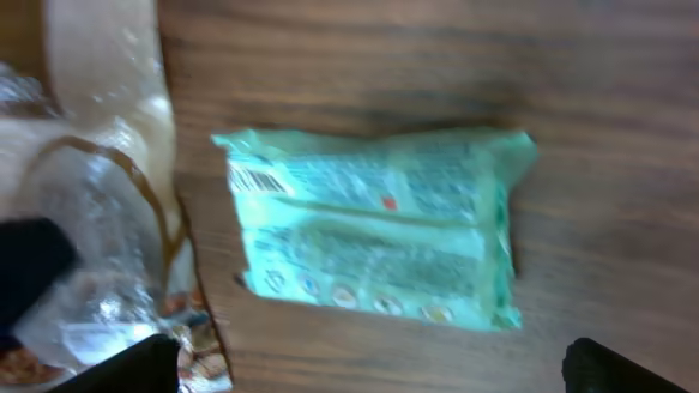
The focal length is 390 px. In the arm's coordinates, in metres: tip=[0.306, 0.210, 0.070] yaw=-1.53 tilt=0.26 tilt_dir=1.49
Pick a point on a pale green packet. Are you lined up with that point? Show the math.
Pale green packet: pixel (374, 215)
Where the gripper would land: (416, 260)
Error right in the image: about -0.015 m
Error up in the image: about 0.015 m
Image right, in the arm's axes = (cos(yaw), sin(yaw)) = (cos(-1.53), sin(-1.53)) = (0.041, -0.999)
Image up, in the arm's axes = (-sin(yaw), cos(yaw)) = (0.999, 0.041)
Move = error right * image right + error up * image up = -0.015 * (0.041, -0.999) + 0.015 * (0.999, 0.041) = (0.014, 0.016) m
New position = tip + move = (0.306, 0.210) + (0.014, 0.016) = (0.320, 0.226) m
Distance to move = sqrt(0.014^2 + 0.016^2) = 0.021 m
Lined up (within 0.02 m)? 0.021 >= 0.02, so no
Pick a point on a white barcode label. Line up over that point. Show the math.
White barcode label: pixel (94, 340)
Where the gripper would land: (416, 260)
Error right in the image: about -0.169 m
Error up in the image: about -0.073 m
Image right, in the arm's axes = (cos(yaw), sin(yaw)) = (cos(-1.53), sin(-1.53)) = (0.041, -0.999)
Image up, in the arm's axes = (-sin(yaw), cos(yaw)) = (0.999, 0.041)
Move = error right * image right + error up * image up = -0.169 * (0.041, -0.999) + (-0.073) * (0.999, 0.041) = (-0.080, 0.166) m
New position = tip + move = (0.306, 0.210) + (-0.080, 0.166) = (0.226, 0.376) m
Distance to move = sqrt((-0.080)^2 + 0.166^2) = 0.184 m
Lined up before the move (within 0.02 m)? 0.184 >= 0.02, so no
